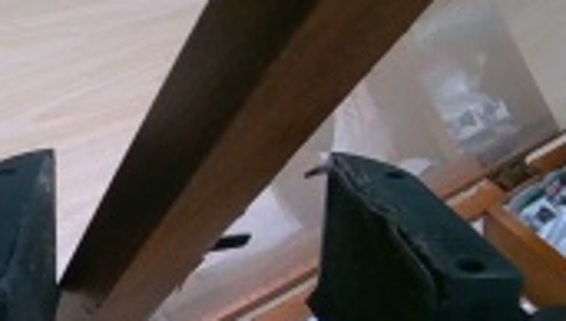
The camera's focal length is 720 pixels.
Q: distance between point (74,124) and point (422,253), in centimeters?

27.2 cm

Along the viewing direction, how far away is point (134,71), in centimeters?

36.8 cm

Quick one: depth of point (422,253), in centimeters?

7.9 cm

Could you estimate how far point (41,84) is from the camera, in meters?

0.340 m

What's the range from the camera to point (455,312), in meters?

0.076 m

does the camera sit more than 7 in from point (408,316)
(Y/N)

N

